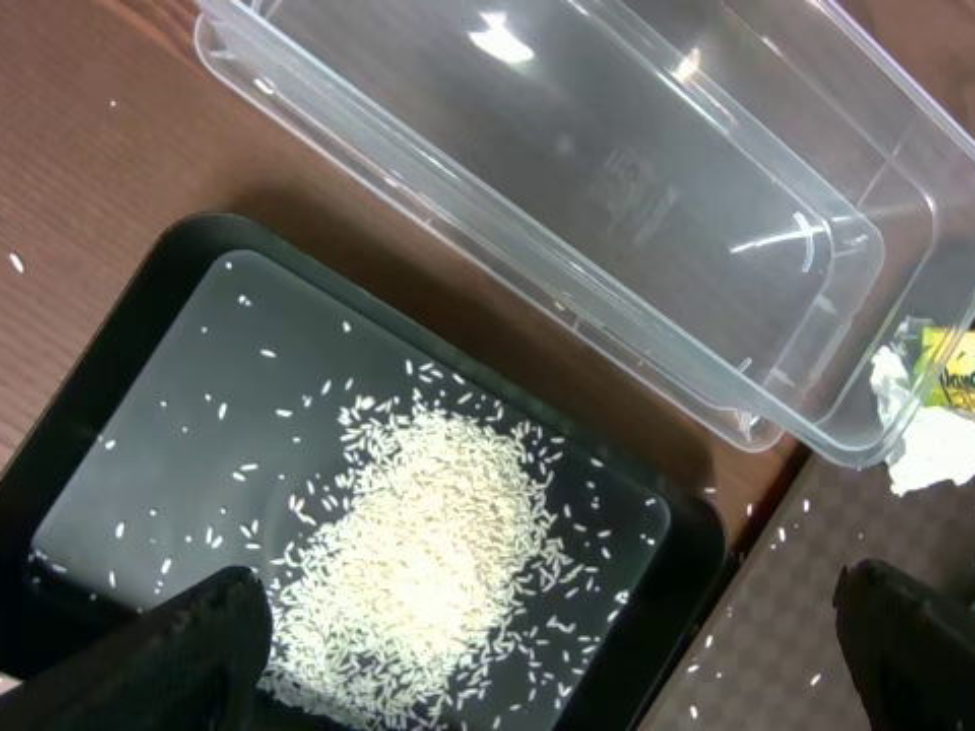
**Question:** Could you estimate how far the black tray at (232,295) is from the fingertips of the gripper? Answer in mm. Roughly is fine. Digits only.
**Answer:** 236

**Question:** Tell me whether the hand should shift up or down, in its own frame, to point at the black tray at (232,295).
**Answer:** down

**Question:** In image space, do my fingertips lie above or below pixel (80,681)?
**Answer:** above

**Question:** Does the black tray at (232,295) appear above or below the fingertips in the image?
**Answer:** above

